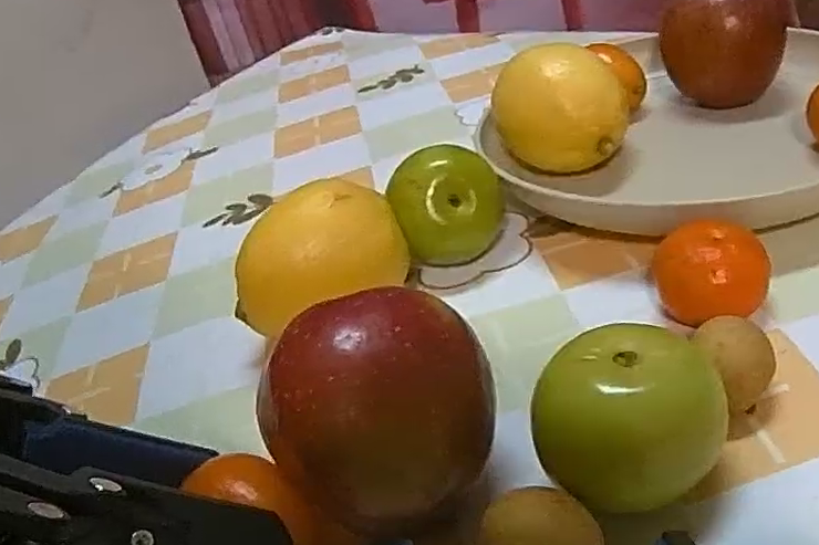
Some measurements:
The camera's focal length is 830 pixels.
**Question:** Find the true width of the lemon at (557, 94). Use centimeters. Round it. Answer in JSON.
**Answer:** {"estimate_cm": 6}

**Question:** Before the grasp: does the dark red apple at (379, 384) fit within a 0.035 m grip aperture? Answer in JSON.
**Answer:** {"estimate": false}

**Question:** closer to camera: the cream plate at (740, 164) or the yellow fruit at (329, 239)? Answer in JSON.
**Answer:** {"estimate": "yellow fruit"}

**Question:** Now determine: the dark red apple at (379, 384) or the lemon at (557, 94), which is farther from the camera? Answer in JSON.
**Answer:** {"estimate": "lemon"}

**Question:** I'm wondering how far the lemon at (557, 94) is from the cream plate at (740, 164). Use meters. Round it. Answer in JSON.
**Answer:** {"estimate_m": 0.08}

